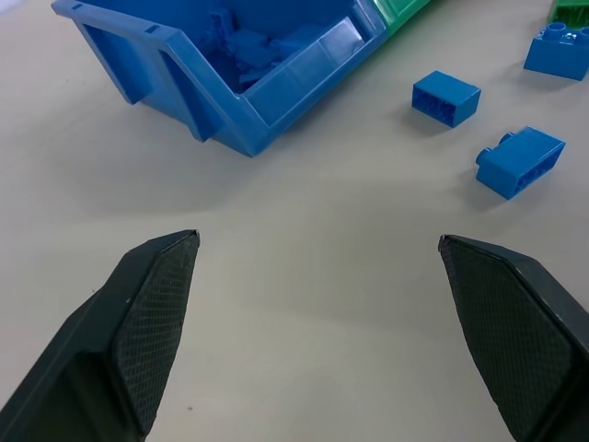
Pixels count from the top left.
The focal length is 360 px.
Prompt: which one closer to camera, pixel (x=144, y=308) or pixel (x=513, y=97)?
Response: Pixel (x=144, y=308).

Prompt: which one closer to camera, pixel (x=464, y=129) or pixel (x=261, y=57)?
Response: Pixel (x=464, y=129).

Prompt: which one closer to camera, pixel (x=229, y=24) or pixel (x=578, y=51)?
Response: Pixel (x=578, y=51).

